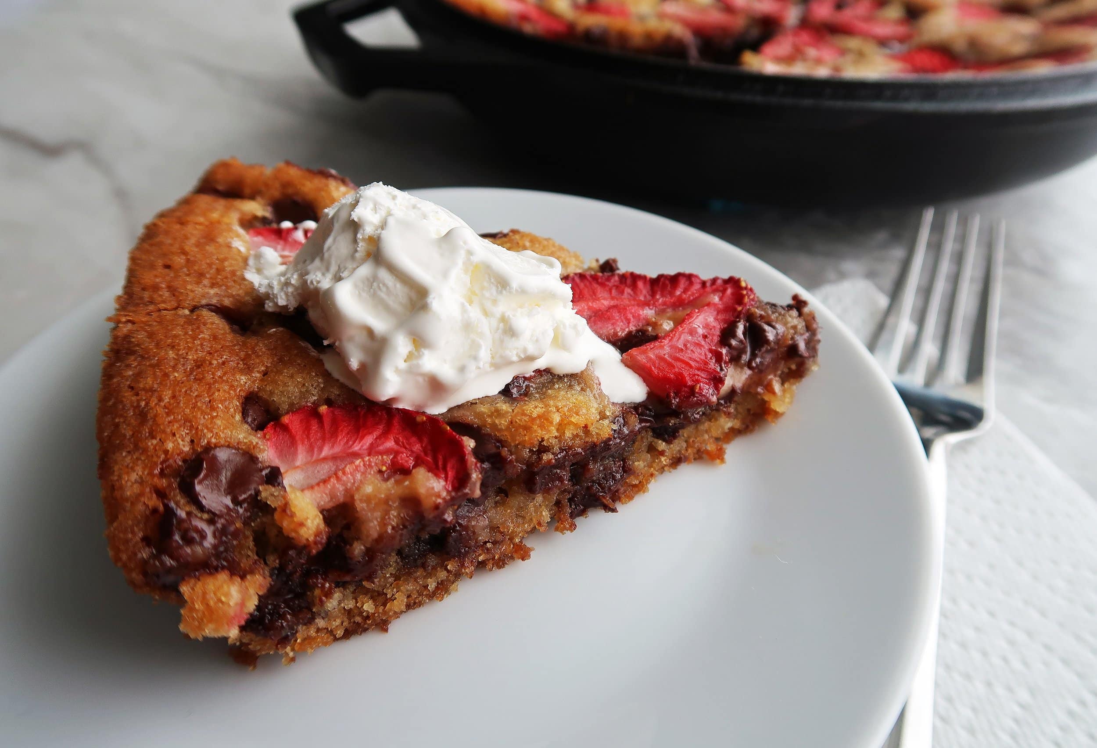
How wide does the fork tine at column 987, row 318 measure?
4 millimetres
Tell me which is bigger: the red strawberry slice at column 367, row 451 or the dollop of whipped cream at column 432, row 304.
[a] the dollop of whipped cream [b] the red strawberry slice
[a]
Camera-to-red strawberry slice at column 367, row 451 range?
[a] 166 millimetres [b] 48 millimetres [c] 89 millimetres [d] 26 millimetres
[a]
